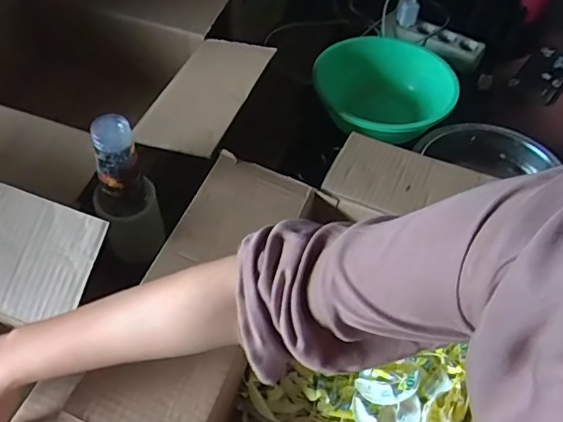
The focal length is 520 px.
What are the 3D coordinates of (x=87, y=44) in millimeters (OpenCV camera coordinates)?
(-338, -290, 908)

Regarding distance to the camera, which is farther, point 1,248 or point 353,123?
point 353,123

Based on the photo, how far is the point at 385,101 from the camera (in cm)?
91.1

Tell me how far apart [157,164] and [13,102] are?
54.9 cm

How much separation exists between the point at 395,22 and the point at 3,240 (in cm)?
86.0

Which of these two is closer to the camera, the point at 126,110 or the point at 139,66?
the point at 139,66

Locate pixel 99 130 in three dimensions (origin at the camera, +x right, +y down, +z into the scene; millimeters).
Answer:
(-190, -84, 543)

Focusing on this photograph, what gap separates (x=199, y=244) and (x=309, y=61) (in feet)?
2.261

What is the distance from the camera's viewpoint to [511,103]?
3.312 ft

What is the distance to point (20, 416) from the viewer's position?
1.504 ft

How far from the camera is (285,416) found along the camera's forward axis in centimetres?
54.4

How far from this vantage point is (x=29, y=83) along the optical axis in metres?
1.007

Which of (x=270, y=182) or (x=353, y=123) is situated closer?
(x=270, y=182)

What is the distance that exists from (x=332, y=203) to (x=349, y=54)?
1.246 ft

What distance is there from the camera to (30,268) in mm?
521

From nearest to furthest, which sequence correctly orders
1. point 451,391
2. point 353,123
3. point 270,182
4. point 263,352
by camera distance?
point 263,352 < point 451,391 < point 270,182 < point 353,123

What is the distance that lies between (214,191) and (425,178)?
0.268 m

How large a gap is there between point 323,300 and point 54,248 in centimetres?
32.2

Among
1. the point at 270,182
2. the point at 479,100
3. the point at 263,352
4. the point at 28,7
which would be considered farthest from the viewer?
the point at 479,100

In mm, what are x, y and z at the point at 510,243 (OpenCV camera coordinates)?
(107, 15, 243)

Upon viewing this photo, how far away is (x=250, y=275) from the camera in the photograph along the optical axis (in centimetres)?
33.9

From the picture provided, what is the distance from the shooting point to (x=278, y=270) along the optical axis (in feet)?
1.082

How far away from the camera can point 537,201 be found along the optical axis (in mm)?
246
